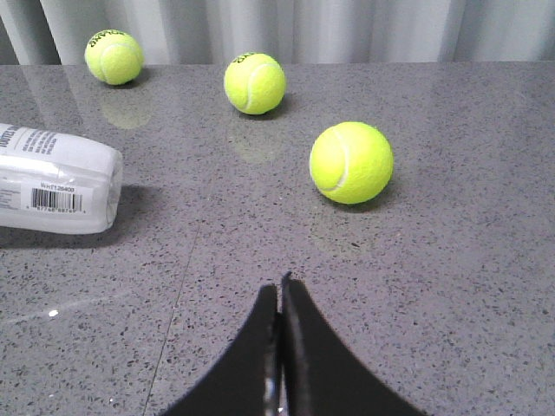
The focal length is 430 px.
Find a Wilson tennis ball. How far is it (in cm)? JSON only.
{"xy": [114, 60], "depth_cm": 52.0}
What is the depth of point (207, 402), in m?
0.07
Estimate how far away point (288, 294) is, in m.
0.10
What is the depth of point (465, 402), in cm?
23.0
